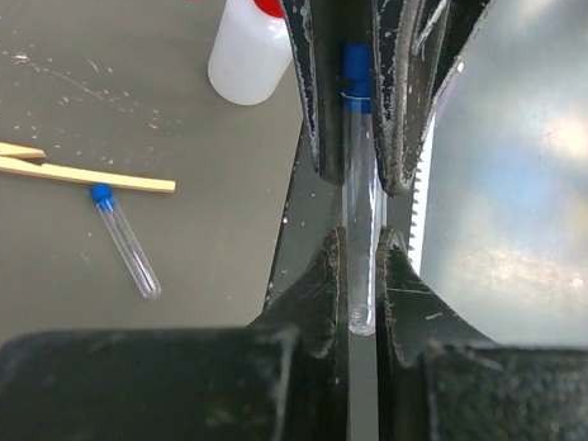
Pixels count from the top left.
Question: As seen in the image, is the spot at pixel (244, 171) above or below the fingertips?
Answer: Above.

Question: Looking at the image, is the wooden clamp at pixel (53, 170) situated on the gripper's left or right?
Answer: Left.

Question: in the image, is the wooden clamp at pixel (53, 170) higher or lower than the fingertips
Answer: Higher.

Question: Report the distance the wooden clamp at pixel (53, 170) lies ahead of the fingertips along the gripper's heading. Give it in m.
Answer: Approximately 0.135 m.

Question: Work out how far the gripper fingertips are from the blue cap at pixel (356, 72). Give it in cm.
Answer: Approximately 5.3 cm.

